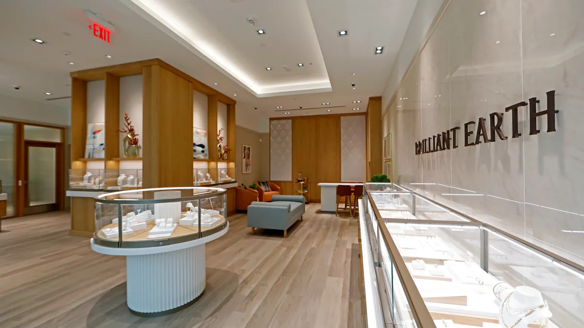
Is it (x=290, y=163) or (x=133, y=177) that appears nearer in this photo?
(x=133, y=177)

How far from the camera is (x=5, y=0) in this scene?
3.13 metres

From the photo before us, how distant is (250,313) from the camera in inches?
99.3

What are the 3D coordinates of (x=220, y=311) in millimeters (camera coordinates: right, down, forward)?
(-742, 1524, 2555)

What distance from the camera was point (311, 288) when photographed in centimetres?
305

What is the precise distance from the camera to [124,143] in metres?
5.23

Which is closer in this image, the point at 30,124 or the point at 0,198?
the point at 0,198

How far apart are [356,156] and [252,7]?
7.35 m

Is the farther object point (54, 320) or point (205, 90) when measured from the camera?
point (205, 90)

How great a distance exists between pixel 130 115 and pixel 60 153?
247 inches

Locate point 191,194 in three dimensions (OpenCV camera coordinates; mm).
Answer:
(-1128, 340, 2787)

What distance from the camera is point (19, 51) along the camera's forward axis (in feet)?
14.8

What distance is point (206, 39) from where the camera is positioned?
4.89 m

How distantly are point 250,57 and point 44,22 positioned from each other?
11.1 feet

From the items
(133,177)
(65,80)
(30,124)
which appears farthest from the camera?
(30,124)

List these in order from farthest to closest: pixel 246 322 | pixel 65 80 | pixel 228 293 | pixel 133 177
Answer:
1. pixel 65 80
2. pixel 133 177
3. pixel 228 293
4. pixel 246 322

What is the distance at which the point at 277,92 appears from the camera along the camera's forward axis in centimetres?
770

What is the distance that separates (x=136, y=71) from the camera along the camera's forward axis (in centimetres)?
520

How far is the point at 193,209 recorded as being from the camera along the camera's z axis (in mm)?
2576

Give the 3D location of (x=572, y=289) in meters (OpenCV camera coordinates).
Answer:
(0.84, 0.38, 0.74)

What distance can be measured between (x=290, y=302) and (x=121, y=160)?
15.7 ft

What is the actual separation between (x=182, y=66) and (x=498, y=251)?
19.1 feet

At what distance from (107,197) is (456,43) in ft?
11.7
